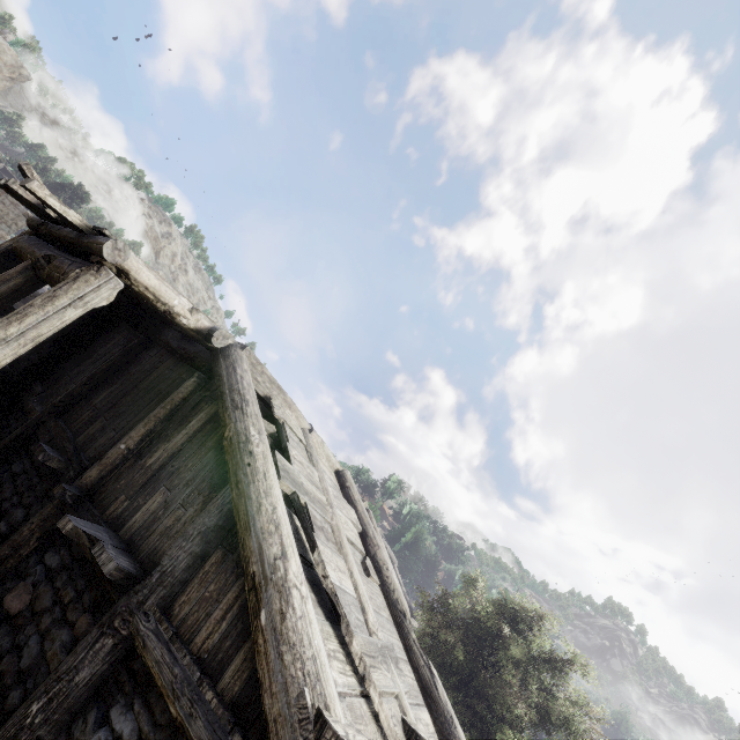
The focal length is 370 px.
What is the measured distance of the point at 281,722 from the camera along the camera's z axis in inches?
107

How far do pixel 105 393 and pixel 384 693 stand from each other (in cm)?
651

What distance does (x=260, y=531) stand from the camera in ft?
12.7

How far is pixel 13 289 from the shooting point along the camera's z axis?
5.85 meters

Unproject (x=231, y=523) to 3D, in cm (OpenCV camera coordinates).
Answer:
(-157, 174, 420)

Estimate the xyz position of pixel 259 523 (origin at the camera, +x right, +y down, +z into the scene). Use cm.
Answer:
(-118, 163, 394)

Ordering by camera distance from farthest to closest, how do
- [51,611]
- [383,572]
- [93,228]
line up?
[383,572] → [93,228] → [51,611]

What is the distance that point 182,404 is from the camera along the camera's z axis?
19.4 ft

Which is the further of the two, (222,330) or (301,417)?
(301,417)

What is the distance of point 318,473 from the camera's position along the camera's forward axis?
7.24 meters

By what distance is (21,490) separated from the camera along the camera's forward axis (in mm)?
5609

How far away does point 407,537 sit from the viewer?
4628 cm

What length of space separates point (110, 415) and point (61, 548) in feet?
7.42

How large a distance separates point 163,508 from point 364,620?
3202 millimetres

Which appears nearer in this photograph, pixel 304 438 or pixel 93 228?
pixel 93 228

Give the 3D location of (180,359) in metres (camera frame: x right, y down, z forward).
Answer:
(-3.45, -0.20, 6.75)

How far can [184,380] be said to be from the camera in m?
6.36

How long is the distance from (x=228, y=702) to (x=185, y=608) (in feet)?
3.23

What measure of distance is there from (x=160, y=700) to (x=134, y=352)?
6070 mm

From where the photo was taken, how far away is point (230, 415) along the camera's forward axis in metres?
5.16

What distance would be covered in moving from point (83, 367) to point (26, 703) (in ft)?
20.2

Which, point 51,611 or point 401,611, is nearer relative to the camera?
point 51,611

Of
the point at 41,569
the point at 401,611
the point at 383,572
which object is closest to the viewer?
the point at 41,569
